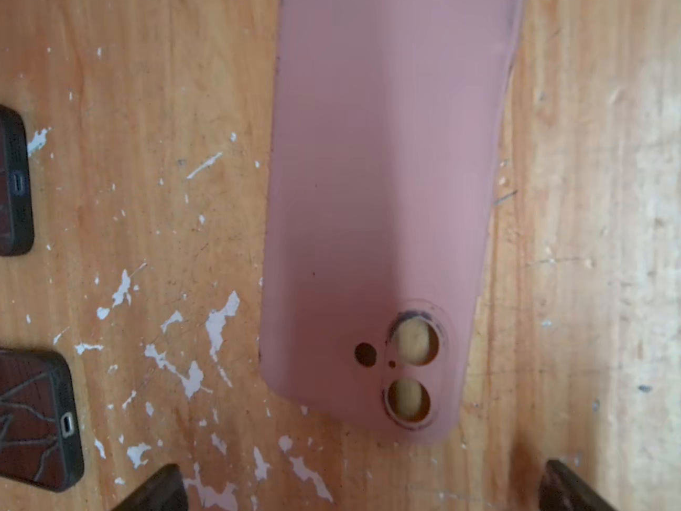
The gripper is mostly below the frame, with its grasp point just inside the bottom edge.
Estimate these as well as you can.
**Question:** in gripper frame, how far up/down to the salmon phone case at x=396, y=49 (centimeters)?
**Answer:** 9.8 cm up

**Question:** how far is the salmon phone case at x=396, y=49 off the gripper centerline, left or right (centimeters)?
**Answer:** 1.4 cm right

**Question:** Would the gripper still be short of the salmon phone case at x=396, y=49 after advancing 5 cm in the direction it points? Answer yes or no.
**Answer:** yes

